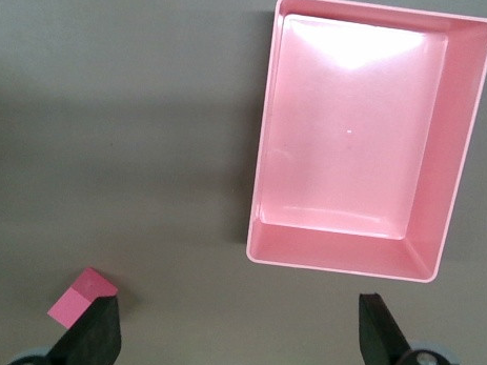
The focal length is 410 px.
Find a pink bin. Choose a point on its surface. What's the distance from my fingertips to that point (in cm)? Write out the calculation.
Where the fingertips would meet: at (239, 300), depth ≈ 16.4 cm
Pink bin: at (374, 84), depth ≈ 55.0 cm
Ahead = object depth − fingertip depth = 55.0 − 16.4 = 38.6 cm
Right of the fingertips ≈ 15.7 cm
Down from the fingertips ≈ -15.1 cm
Straight-line distance = √(ahead² + right² + down²) = √(38.6² + 15.7² + (-15.1)²) = 44.3 cm
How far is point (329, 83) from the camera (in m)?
0.552
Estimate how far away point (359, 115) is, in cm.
56.1
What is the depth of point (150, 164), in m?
0.589
